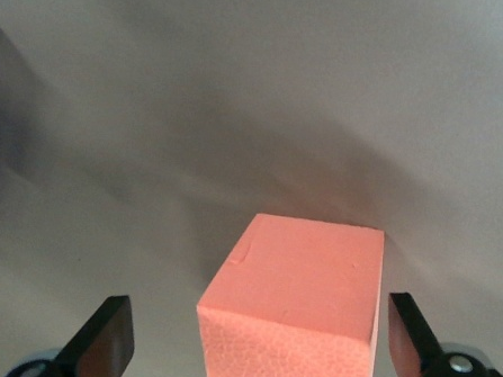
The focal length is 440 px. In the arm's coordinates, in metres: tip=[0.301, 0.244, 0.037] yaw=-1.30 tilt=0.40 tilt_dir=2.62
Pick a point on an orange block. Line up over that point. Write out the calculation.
Orange block: pixel (294, 314)
Going straight down, the gripper lands at: (262, 299)
Gap right in the picture ≈ 0.018 m
Gap up in the picture ≈ 0.011 m, ignoring height (the point only appears below the landing spot because of the viewpoint)
Picture right, in the arm's axes = (cos(yaw), sin(yaw)) = (cos(-1.30), sin(-1.30)) = (0.267, -0.964)
Picture up, in the arm's axes = (-sin(yaw), cos(yaw)) = (0.964, 0.267)
Move = gap right · picture right + gap up · picture up = 0.018 · (0.267, -0.964) + 0.011 · (0.964, 0.267) = (0.015, -0.014) m
Target = tip + move = (0.301, 0.244) + (0.015, -0.014) = (0.316, 0.230) m
Length of the move = √(0.015² + (-0.014)²) = 0.021 m
Lined up before the move (within 0.02 m)? 0.021 ≥ 0.02, so no
